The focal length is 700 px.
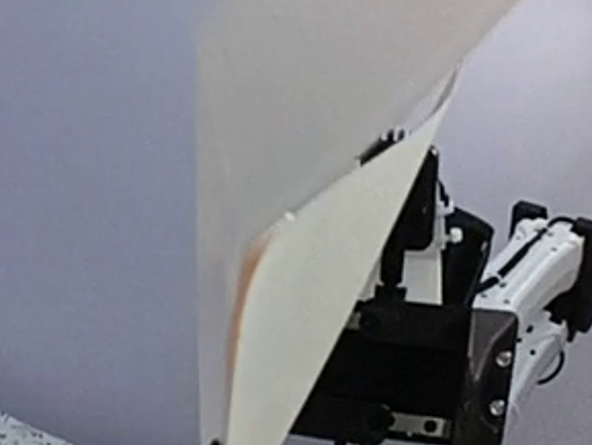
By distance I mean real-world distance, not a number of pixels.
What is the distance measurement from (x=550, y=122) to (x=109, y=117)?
530mm

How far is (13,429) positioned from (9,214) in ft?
0.89

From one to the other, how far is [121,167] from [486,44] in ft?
1.51

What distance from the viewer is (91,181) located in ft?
2.70

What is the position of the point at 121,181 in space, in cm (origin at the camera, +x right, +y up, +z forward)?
(-20.9, 4.8, 82.1)

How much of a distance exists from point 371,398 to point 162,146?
0.57 metres

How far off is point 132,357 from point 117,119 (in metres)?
0.29

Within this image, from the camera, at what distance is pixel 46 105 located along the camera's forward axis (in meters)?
0.83

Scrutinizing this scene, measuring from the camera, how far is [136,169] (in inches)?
32.25

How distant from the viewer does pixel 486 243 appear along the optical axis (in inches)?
15.30

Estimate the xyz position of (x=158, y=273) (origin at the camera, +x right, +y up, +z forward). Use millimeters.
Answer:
(-162, -62, 819)

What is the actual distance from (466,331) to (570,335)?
1.283ft

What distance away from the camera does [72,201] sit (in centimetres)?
82.5

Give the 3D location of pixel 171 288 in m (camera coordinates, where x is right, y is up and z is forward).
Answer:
(-0.147, -0.079, 0.818)

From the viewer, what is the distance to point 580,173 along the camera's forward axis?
78.7cm

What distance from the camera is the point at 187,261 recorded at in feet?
2.68

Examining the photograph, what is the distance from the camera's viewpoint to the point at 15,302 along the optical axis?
83.2 cm

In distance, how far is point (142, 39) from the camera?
0.82 metres
